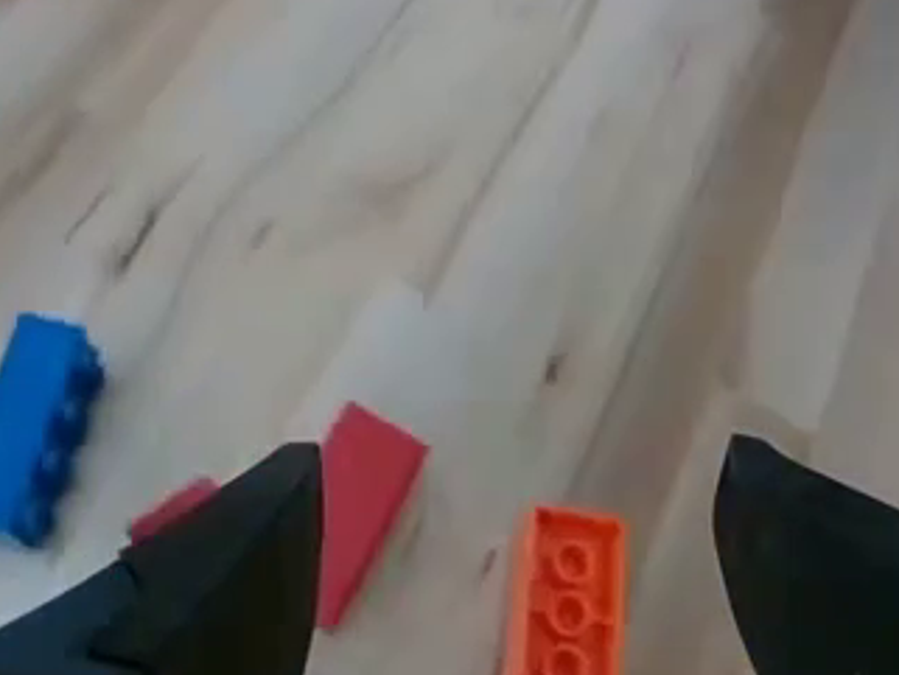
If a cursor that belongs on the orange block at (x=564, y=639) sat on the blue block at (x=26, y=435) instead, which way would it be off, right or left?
left
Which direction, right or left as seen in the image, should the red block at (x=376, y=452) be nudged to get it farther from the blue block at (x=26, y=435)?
right
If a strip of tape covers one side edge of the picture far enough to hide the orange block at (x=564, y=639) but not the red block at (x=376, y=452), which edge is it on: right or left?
right
